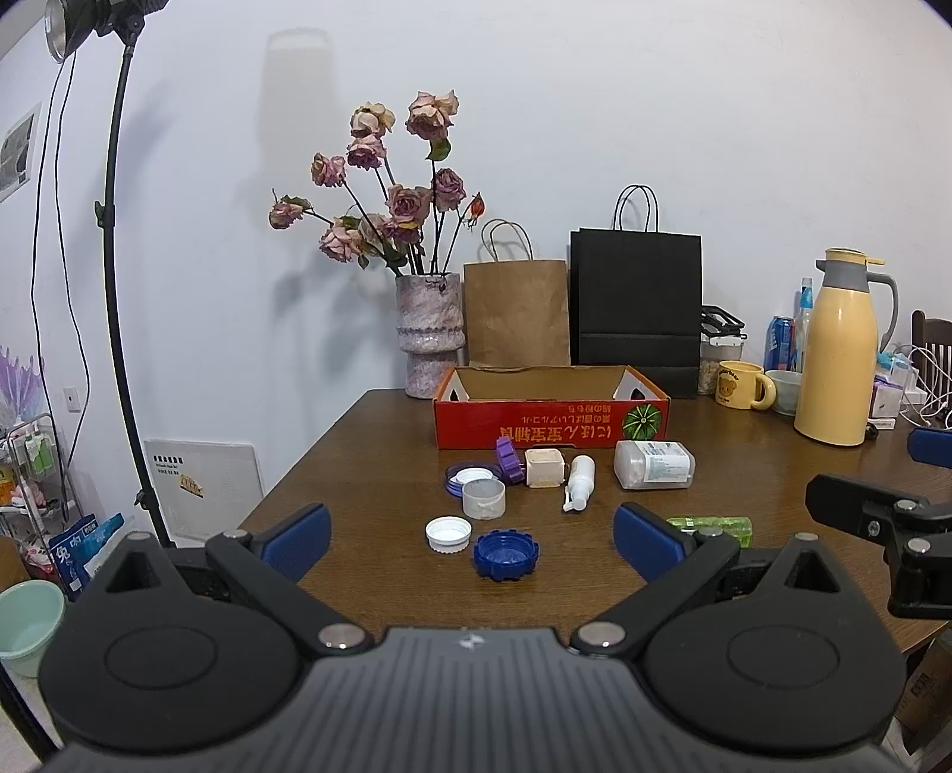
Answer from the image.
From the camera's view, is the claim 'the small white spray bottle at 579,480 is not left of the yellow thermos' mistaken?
yes

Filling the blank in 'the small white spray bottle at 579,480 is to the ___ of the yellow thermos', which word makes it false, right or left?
right

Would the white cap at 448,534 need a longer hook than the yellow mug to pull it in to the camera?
no

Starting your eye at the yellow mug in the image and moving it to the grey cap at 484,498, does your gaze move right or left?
left

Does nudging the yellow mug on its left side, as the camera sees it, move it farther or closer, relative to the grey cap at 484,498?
farther

